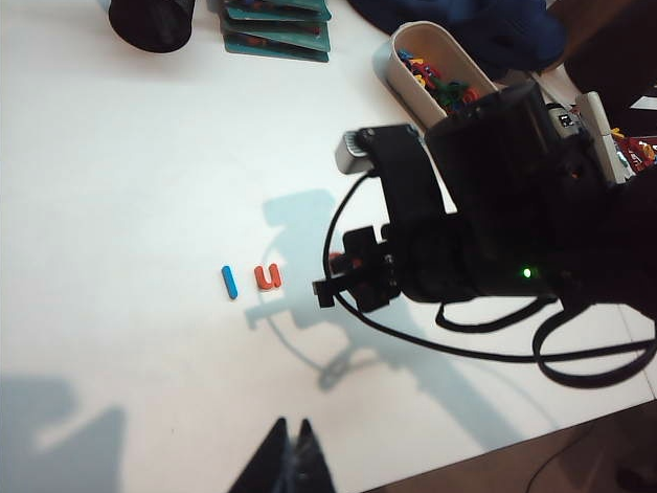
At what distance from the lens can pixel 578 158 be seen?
0.224m

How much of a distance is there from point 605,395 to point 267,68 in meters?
0.552

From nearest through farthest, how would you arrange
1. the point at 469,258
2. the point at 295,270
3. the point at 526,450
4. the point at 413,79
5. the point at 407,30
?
the point at 469,258
the point at 295,270
the point at 413,79
the point at 407,30
the point at 526,450

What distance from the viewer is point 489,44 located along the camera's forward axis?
0.640 meters

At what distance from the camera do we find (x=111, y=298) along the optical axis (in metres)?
0.402

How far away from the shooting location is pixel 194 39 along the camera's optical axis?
53.4 cm

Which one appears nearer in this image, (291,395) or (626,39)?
(291,395)

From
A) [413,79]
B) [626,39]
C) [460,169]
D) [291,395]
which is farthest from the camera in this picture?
[626,39]

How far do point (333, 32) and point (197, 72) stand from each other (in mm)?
201

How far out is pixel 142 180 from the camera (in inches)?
17.74

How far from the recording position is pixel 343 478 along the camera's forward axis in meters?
0.413

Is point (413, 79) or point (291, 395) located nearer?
point (291, 395)

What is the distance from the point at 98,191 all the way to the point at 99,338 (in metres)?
0.133

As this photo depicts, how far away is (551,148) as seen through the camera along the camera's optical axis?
22.1 centimetres

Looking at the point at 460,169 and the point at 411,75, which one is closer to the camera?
the point at 460,169

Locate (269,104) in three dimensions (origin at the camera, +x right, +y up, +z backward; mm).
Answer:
(-67, 161, -539)

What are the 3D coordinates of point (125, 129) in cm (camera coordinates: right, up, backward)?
(-19.6, 11.3, -46.4)

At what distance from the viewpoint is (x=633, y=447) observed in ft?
4.895

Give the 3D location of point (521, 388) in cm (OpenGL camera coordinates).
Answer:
(21.0, -15.5, -51.6)

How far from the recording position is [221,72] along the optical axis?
0.531 meters

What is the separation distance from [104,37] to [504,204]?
0.454m

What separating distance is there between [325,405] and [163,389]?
0.140 m

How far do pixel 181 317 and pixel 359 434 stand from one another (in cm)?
19.1
